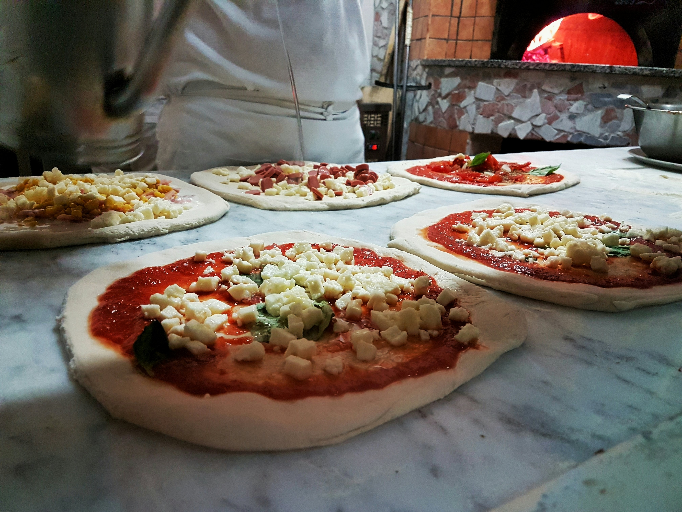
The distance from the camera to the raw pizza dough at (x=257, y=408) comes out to 0.427 meters.
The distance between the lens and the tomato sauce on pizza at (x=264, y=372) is 0.464 meters.
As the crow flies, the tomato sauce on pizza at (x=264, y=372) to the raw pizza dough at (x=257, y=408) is 0.041 meters.
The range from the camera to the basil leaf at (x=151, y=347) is 0.462 meters.
